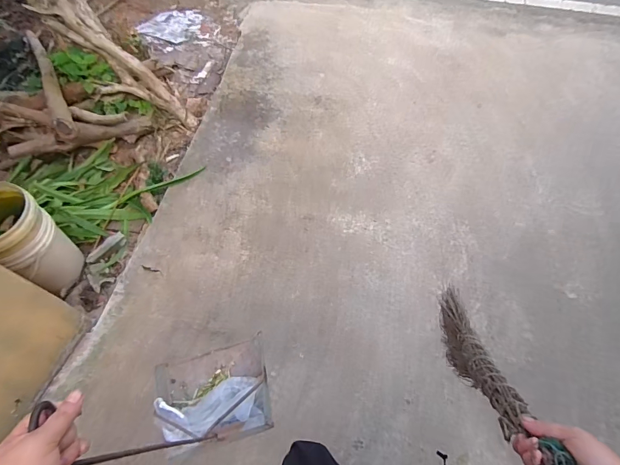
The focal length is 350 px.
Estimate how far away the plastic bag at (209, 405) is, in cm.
80.2
